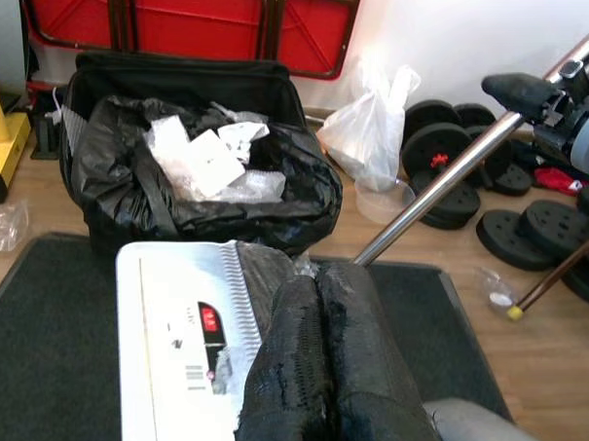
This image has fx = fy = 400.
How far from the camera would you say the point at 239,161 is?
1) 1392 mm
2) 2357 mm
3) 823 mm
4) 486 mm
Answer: 3
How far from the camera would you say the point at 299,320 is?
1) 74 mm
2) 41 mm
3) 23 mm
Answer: 1
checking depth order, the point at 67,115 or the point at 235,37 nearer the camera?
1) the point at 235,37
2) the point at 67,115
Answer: 2
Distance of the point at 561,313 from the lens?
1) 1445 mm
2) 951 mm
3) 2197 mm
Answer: 2
